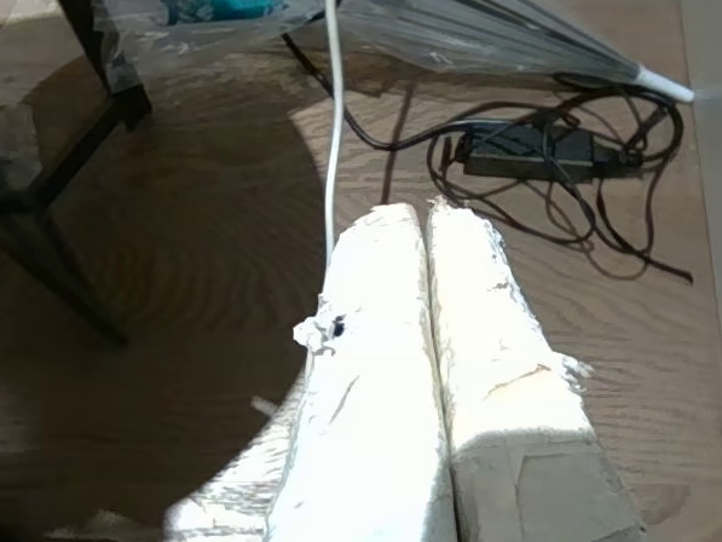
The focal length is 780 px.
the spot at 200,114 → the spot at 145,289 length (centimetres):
17.7
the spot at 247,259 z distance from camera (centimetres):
69.7
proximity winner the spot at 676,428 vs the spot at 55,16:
spot at 676,428
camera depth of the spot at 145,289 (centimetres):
68.6
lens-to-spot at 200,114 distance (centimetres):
73.6
